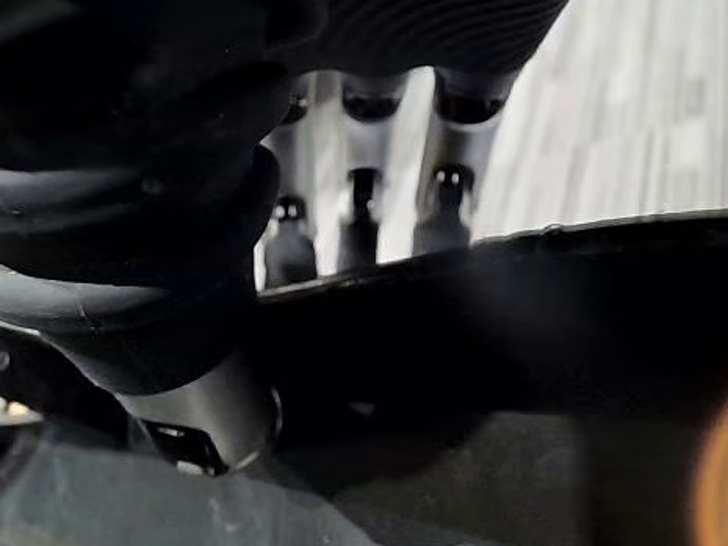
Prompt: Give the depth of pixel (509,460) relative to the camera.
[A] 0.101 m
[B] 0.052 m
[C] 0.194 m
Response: [A] 0.101 m

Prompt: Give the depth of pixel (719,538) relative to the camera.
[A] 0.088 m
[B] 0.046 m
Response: [A] 0.088 m

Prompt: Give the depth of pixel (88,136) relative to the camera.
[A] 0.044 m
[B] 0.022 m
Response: [A] 0.044 m

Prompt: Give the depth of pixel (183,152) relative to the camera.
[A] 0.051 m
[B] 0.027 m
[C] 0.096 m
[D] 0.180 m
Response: [A] 0.051 m

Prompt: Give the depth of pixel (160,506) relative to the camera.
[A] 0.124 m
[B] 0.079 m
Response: [A] 0.124 m

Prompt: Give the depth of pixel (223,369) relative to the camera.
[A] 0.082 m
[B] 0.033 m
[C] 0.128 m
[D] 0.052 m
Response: [A] 0.082 m

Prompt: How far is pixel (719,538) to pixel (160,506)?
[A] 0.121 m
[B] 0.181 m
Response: [A] 0.121 m

